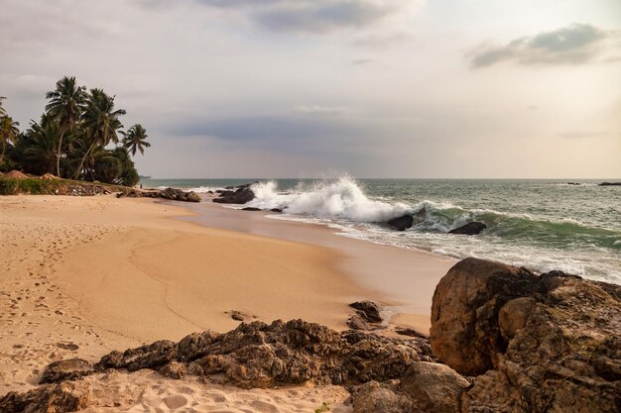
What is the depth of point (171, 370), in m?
4.734
